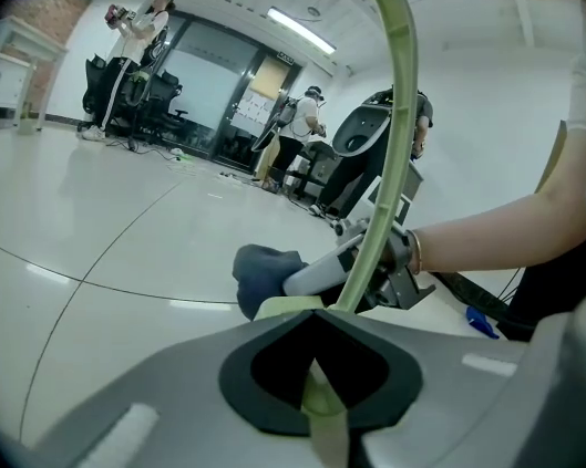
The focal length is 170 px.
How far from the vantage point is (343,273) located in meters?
0.145

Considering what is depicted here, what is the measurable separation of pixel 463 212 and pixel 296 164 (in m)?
2.664

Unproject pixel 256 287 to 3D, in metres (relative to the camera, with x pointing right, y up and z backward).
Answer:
(-0.035, -0.051, -0.155)

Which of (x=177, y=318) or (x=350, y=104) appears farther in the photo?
(x=350, y=104)

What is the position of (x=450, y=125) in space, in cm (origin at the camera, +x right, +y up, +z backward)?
(146.4, 103.4, -100.5)

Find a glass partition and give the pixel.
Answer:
(208, 82)

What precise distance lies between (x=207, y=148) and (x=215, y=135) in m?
0.285

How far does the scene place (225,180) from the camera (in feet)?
4.307

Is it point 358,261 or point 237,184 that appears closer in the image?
point 358,261

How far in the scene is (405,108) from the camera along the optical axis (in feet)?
0.261

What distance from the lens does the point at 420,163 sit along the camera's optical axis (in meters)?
1.276

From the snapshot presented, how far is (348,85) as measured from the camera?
2.416 meters

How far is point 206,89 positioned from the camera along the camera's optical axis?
7.450 ft

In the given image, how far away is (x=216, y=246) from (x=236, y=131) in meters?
3.268

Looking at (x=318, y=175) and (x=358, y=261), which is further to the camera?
(x=318, y=175)

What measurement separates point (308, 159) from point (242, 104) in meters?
1.694

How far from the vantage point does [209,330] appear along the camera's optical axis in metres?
0.184

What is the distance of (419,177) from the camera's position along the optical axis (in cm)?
121.7
